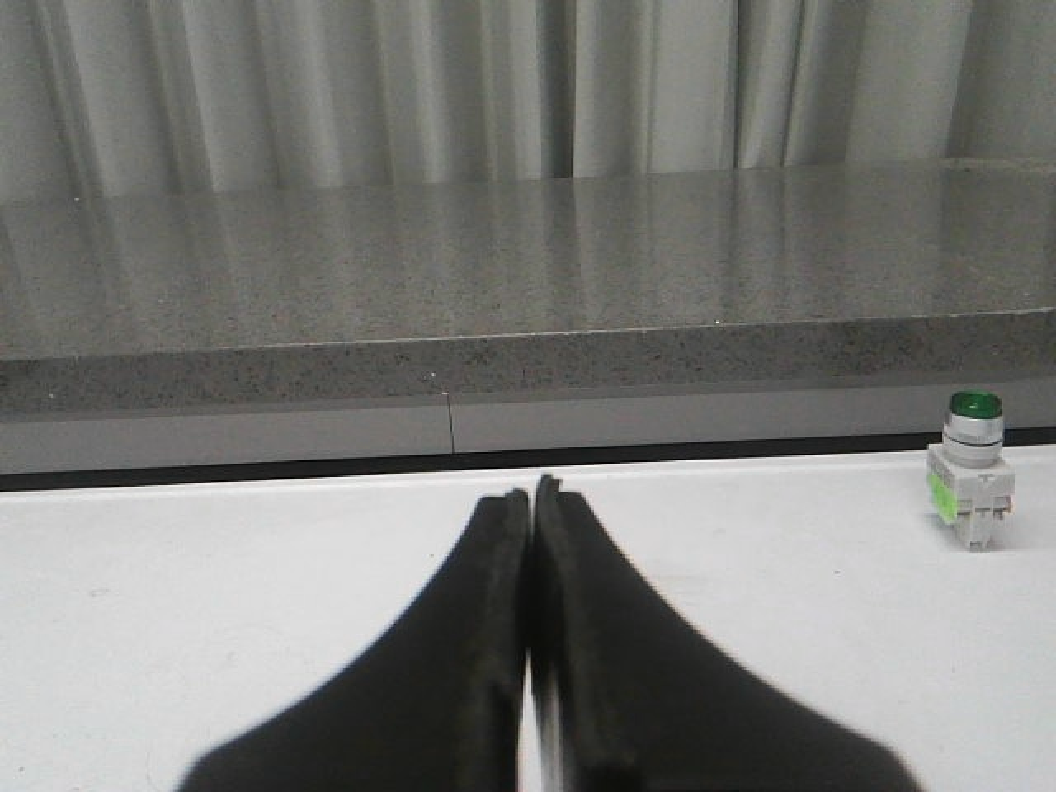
The length of the green-capped switch is what? A rough figure will do. Don't use digits.

Eight centimetres.

Estimate the camera's range to the green-capped switch. A rough figure will do. Don't use digits.

Forty-two centimetres.

